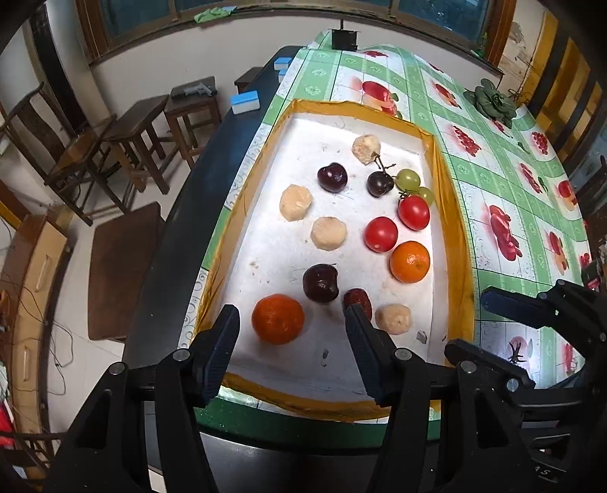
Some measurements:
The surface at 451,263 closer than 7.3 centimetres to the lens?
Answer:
No.
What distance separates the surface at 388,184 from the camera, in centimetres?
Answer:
I'd say 21.4 centimetres.
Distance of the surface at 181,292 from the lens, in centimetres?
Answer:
Maybe 18.4 centimetres.
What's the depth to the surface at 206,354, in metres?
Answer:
Roughly 0.077 metres from the viewpoint.
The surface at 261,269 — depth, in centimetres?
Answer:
18.9 centimetres, roughly.
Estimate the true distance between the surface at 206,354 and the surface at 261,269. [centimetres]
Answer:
It comes to 11.4 centimetres.
